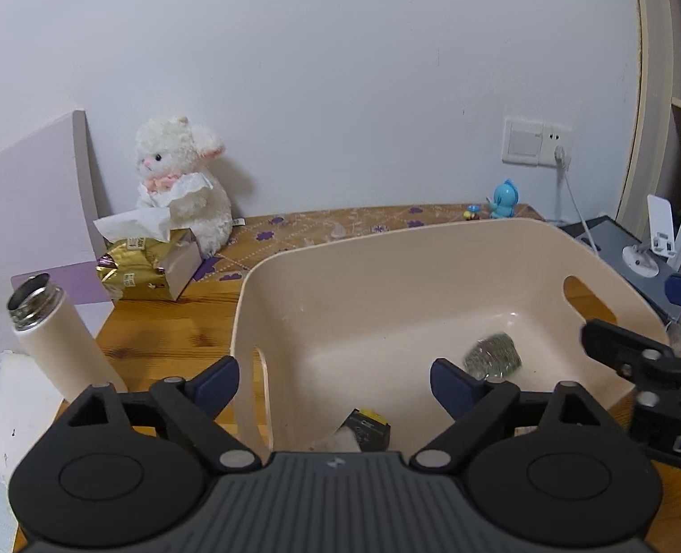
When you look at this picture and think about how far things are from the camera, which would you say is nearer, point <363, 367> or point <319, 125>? point <363, 367>
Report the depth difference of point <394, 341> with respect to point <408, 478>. 27 centimeters
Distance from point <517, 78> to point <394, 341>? 51 centimeters
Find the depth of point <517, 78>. 46 centimeters
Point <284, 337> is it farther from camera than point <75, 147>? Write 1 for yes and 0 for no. 0
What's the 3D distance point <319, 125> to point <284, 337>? 37 centimeters
